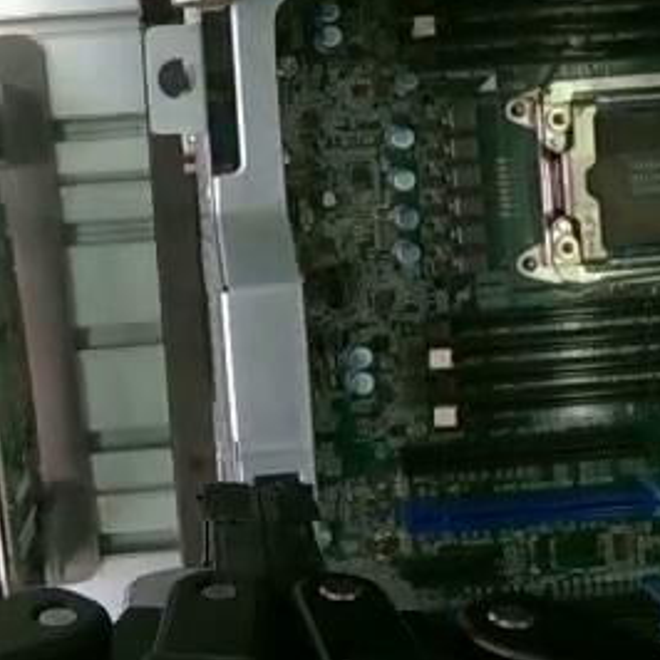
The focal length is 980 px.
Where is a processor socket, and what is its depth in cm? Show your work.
Position in the image: (651, 160)
Edges: (641, 74), (655, 275)
Span in pixels = sqrt((655 - 641)**2 + (275 - 74)**2) = 201 px
Real span ~ 7.3 cm
Depth = focal length * real span / span in pixels = 980 * 7.3 / 201 = 35.6 cm
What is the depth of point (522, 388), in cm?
35.4
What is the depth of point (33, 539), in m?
0.324
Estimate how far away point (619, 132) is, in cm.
35.4
